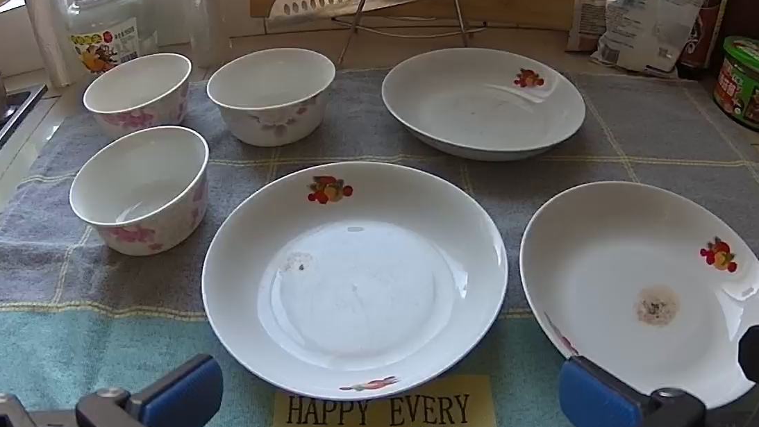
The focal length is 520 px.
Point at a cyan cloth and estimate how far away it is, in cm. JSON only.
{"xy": [52, 317], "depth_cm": 31.0}
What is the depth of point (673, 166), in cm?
42.4
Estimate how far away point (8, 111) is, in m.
0.522
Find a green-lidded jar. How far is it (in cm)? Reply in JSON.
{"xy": [758, 76], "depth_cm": 44.3}
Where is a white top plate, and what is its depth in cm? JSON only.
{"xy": [349, 280], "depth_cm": 32.8}
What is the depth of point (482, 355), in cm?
29.4
